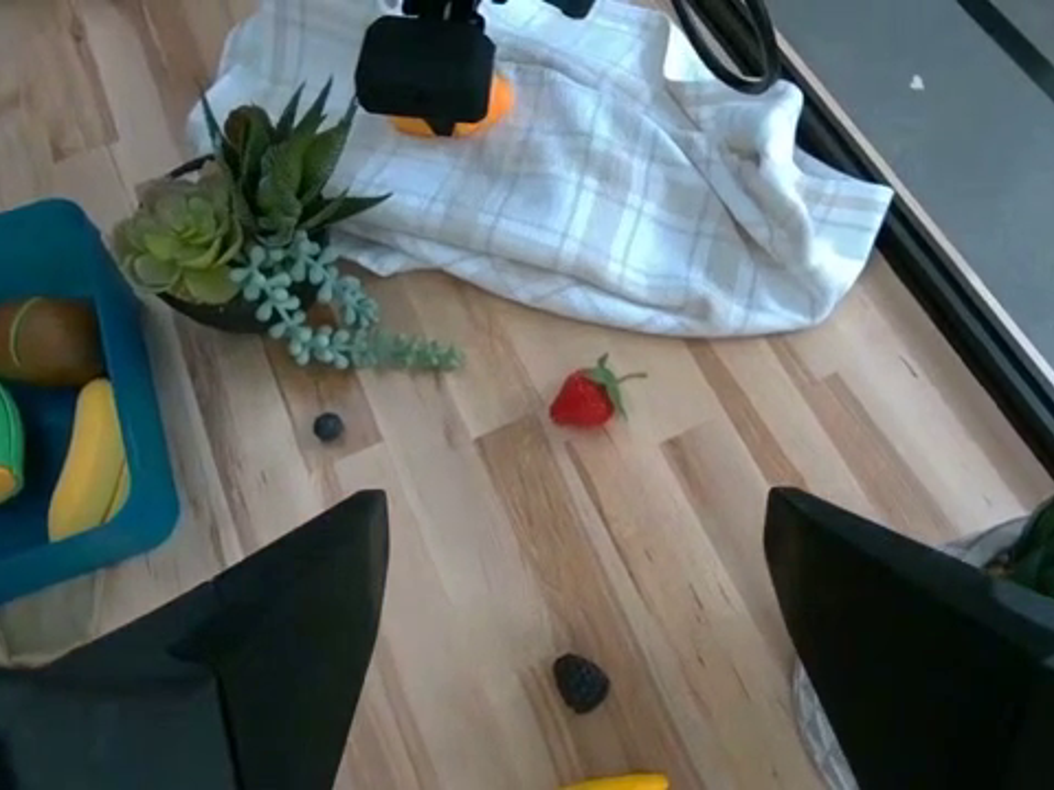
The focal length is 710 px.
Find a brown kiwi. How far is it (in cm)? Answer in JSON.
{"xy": [40, 336], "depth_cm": 35.7}
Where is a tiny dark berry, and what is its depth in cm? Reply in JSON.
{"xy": [326, 429], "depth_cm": 38.4}
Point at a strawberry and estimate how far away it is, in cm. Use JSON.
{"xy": [582, 396], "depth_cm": 37.4}
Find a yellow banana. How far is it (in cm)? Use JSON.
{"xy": [91, 459], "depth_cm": 34.9}
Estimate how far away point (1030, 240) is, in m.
1.499
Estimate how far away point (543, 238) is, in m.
0.403
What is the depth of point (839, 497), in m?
0.378
